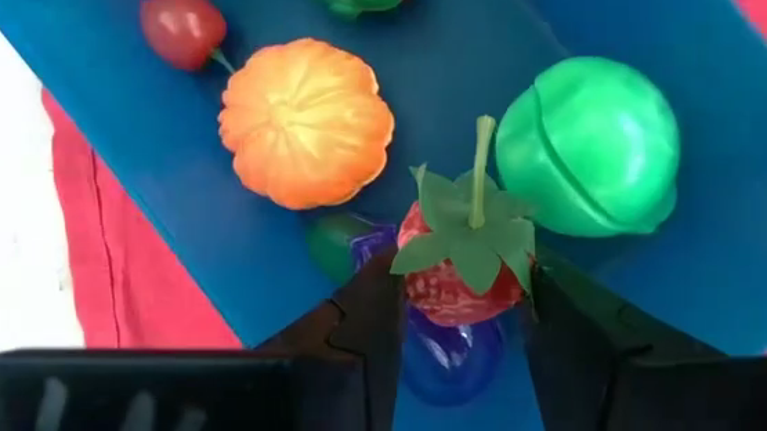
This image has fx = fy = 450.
If the small cherry at pixel 185,28 were pushed straight toward the orange fruit at pixel 306,123, which way would it move from the camera's view, left or right?
right
After rotating the photo 90 degrees clockwise, is the small cherry at pixel 185,28 higher or lower than the orange fruit at pixel 306,123?
higher
